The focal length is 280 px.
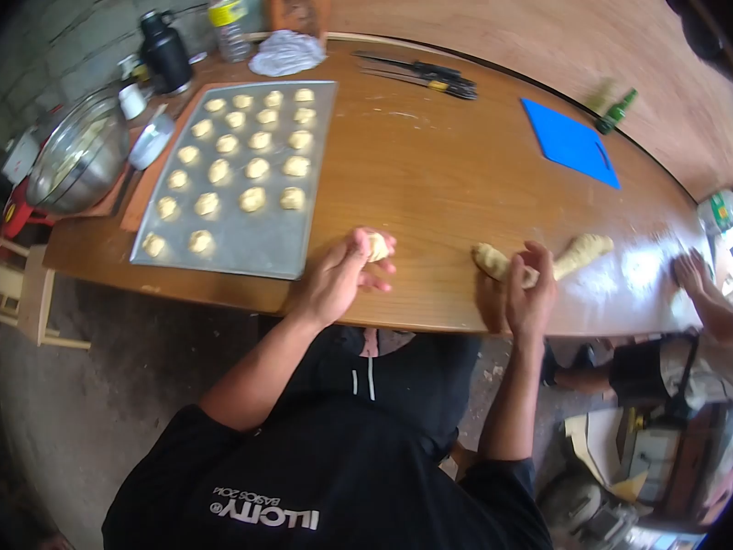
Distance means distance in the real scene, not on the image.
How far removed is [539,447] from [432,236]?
1411 mm

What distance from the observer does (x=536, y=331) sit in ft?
1.146

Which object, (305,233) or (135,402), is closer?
(305,233)

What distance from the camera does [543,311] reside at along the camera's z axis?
1.126ft

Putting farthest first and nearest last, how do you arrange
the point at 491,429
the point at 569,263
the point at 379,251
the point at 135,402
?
1. the point at 135,402
2. the point at 569,263
3. the point at 491,429
4. the point at 379,251

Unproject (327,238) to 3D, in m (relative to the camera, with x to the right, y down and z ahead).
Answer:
(-0.060, -0.057, 0.431)

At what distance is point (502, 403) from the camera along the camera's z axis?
373 mm

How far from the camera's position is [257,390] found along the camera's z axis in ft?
1.042

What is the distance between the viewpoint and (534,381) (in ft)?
1.158

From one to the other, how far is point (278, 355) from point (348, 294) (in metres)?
0.115

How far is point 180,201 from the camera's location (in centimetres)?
43.0

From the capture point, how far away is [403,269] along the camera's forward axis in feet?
1.492

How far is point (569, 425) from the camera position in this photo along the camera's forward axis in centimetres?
105.5

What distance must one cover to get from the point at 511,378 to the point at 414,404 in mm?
228

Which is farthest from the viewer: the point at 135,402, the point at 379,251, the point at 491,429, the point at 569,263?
the point at 135,402

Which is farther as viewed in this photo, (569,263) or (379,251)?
(569,263)

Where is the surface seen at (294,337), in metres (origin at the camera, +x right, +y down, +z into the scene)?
(-0.084, 0.073, 0.319)

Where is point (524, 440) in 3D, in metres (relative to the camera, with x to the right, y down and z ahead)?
(0.252, 0.260, 0.339)

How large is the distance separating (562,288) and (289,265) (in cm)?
49.5

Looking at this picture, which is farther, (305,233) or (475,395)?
(475,395)

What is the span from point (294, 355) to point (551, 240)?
1.699ft

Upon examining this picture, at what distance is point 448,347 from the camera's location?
0.587 meters

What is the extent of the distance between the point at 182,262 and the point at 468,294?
18.73 inches
